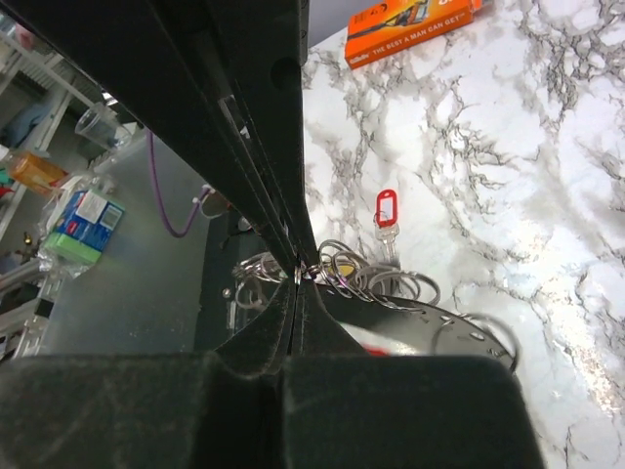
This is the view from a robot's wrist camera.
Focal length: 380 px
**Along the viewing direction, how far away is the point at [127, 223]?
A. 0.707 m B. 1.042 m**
A. 0.707 m

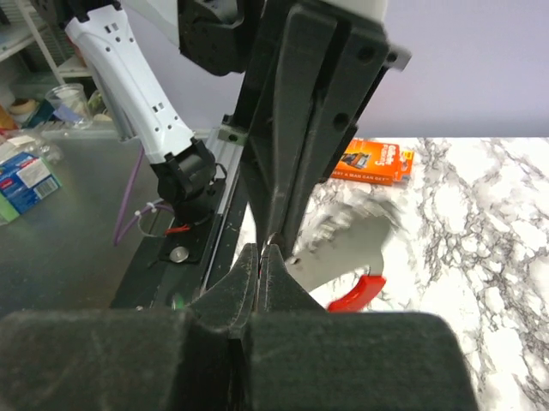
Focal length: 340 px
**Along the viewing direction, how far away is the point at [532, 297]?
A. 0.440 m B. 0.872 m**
A. 0.440 m

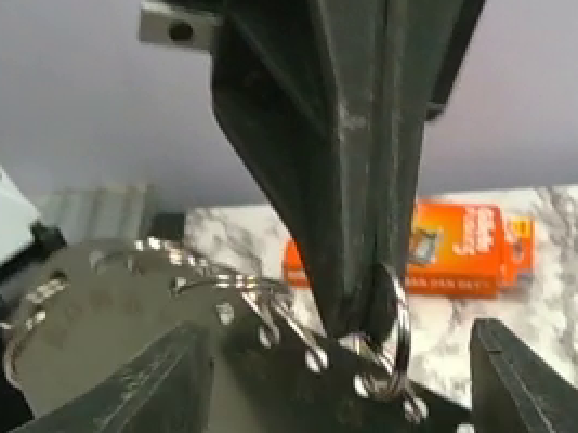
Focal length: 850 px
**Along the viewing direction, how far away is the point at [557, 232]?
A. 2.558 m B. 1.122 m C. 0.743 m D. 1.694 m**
C. 0.743 m

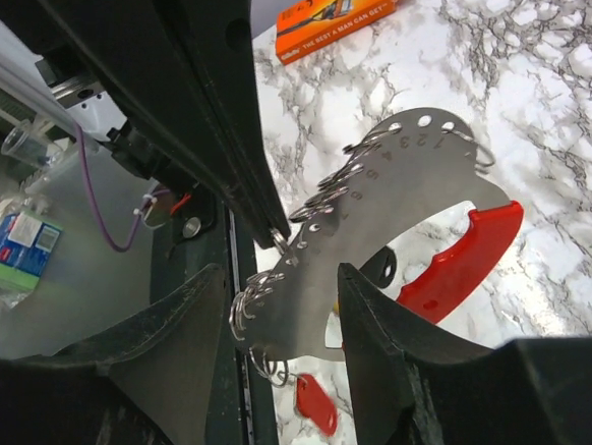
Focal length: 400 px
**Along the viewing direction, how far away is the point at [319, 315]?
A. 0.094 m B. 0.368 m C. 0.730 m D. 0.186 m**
D. 0.186 m

